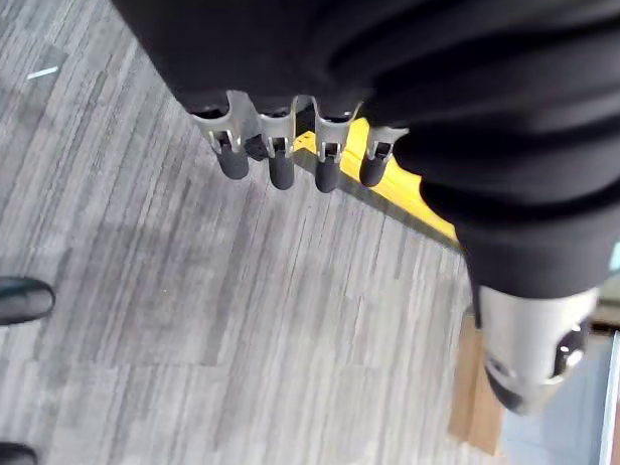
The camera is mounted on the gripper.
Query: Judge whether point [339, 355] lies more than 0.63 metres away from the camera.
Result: yes
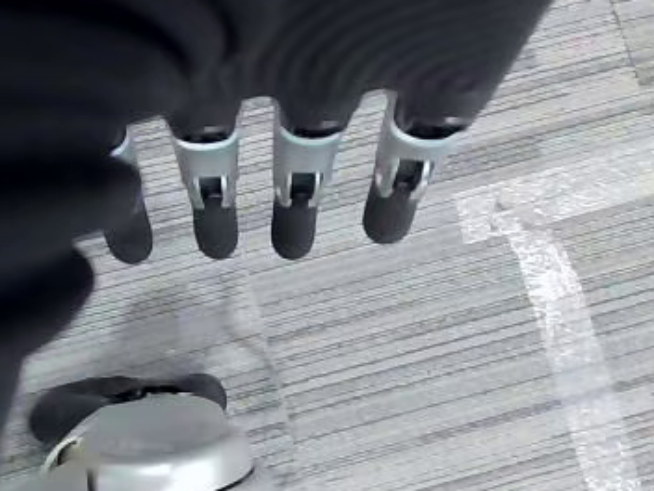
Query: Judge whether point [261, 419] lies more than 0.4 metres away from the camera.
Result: yes
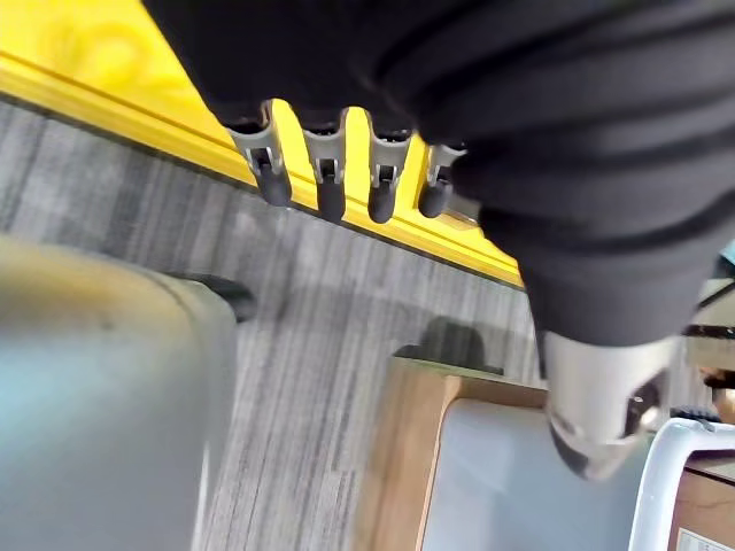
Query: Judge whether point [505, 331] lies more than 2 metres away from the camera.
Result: no
